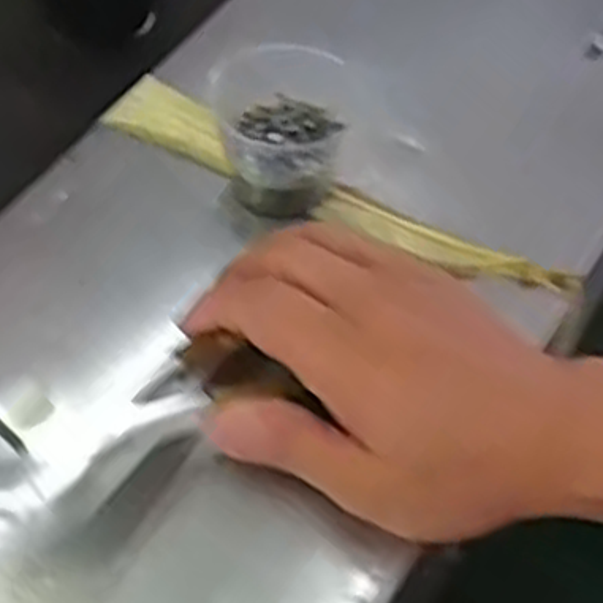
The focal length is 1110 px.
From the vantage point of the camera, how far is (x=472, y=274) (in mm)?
457

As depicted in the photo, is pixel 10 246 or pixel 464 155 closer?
pixel 10 246

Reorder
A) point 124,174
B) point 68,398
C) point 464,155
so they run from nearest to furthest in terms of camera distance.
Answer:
1. point 68,398
2. point 124,174
3. point 464,155

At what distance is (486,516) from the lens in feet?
1.229

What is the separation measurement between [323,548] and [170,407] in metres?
0.072

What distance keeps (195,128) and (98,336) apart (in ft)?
0.369

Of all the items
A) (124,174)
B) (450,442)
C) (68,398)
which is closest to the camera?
(450,442)

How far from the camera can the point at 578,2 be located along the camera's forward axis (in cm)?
56.6

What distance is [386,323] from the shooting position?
0.370 m

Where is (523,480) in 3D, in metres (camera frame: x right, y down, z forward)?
(0.072, 0.059, 0.367)

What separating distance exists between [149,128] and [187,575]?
216 mm

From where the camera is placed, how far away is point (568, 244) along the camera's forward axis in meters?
0.642

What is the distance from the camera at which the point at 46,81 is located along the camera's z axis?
0.603 m

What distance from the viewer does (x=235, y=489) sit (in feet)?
1.289

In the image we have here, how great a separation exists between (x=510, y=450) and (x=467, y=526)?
0.107 ft

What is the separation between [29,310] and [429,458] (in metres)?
0.174

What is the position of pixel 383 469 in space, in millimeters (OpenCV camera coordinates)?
(28, 56, 374)

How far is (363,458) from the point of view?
37.5 cm

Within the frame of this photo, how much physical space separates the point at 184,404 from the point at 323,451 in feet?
0.164

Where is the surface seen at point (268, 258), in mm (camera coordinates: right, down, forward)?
(-12, -16, 402)

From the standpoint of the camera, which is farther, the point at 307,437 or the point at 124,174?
the point at 124,174

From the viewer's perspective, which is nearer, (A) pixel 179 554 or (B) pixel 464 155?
(A) pixel 179 554

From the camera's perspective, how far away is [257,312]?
1.272 ft
